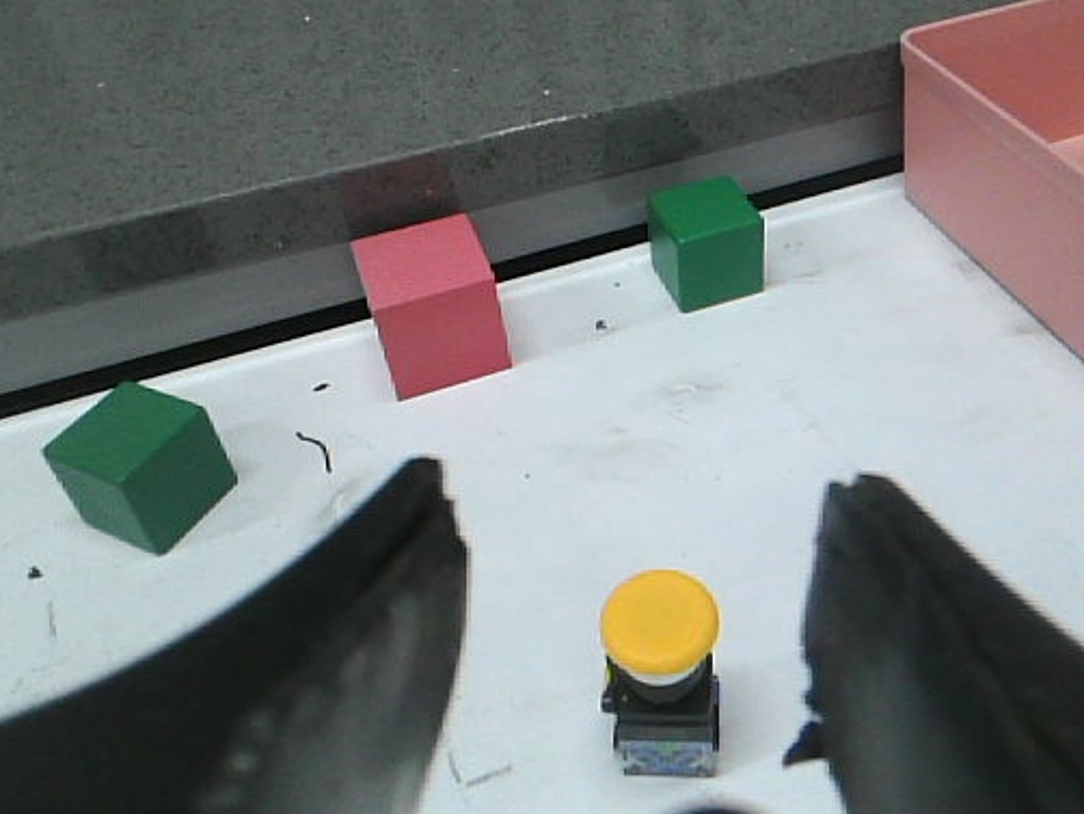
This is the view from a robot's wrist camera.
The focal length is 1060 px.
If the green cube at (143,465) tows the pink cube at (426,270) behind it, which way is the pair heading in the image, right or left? left
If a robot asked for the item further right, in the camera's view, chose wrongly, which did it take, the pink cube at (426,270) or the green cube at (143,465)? the green cube
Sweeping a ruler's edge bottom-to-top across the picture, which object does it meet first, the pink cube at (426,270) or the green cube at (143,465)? the green cube
